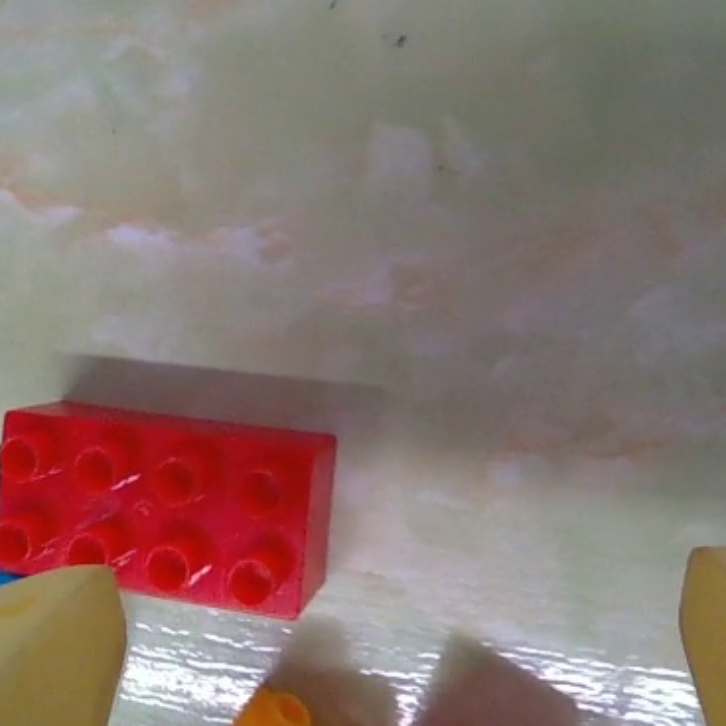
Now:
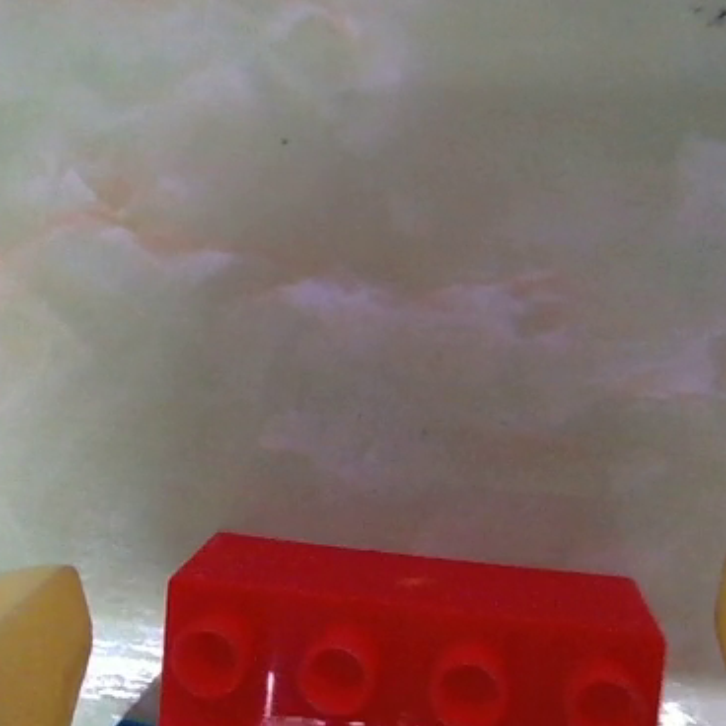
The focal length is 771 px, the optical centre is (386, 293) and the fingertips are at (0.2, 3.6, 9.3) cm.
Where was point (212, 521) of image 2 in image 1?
[56, 392]
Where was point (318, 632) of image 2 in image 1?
[88, 441]
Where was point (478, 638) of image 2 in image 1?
[187, 447]
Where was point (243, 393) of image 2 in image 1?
[83, 302]
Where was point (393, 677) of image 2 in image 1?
[131, 471]
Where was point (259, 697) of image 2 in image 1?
[50, 484]
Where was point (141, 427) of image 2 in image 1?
[16, 326]
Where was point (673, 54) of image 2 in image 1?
[368, 67]
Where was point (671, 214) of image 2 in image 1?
[364, 178]
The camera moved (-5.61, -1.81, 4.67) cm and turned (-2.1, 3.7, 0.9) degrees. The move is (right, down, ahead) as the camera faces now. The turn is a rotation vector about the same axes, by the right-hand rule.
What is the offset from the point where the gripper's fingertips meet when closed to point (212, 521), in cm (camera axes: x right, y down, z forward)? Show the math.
Same point in image 1: (56, 392)
Lens distortion: small
Without the rotation = (56, 392) rotated by (2.1, -3.7, -0.9) degrees = (-2, 372)
Shift in x = -2 - 212 = -214 px
Pixels from centre = -2 - 386 = -388 px
Depth = (focal length × move right - pixels from centre × move ahead) / shift = (771 × (-5.61) - (-388) × 4.67) / (-214) = (-4325.31 - (-1811.96)) / (-214) = -2513.35 / (-214) = 11.7 cm
Right of the camera = (x - centre x) × depth / focal length = (212 - 386) × 11.7 / 771 = -2.6 cm
Down from the camera = (y - centre y) × depth / focal length = (521 - 293) × 11.7 / 771 = 3.5 cm
Offset = (right, down, depth) - fingertips = (-2.6, 3.5, 11.7) - (0.2, 3.6, 9.3) = (-2.8, -0.1, 2.4) cm
Would closing now pinch that exact spot? no
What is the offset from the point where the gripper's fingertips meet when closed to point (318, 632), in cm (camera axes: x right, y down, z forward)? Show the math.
Same point in image 1: (88, 441)
Lens distortion: small
Without the rotation = (88, 441) rotated by (2.1, -3.7, -0.9) degrees = (34, 421)
Shift in x = 34 - 318 = -284 px
Pixels from centre = 34 - 386 = -352 px
Depth = (focal length × move right - pixels from centre × move ahead) / shift = (771 × (-5.61) - (-352) × 4.67) / (-284) = (-4325.31 - (-1643.84)) / (-284) = -2681.47 / (-284) = 9.4 cm
Right of the camera = (x - centre x) × depth / focal length = (318 - 386) × 9.4 / 771 = -0.8 cm
Down from the camera = (y - centre y) × depth / focal length = (632 - 293) × 9.4 / 771 = 4.1 cm
Offset = (right, down, depth) - fingertips = (-0.8, 4.1, 9.4) - (0.2, 3.6, 9.3) = (-1.0, 0.5, 0.1) cm
Would closing now pinch that exact spot? yes
